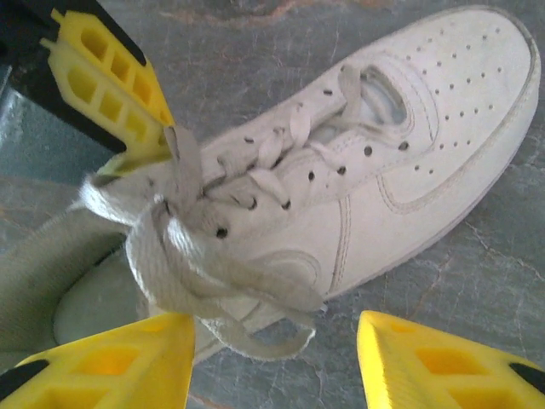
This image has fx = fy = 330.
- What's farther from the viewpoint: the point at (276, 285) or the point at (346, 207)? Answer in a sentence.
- Of the point at (276, 285) and the point at (346, 207), the more distant from the viewpoint is the point at (346, 207).
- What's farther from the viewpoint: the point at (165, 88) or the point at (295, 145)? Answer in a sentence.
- Of the point at (165, 88) and the point at (295, 145), the more distant from the viewpoint is the point at (165, 88).
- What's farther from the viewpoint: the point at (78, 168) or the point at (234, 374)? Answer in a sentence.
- Of the point at (78, 168) and the point at (234, 374), the more distant from the viewpoint is the point at (234, 374).
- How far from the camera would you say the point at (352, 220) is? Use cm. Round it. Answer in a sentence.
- The distance from the camera to the point at (352, 220) comes out to 14 cm.
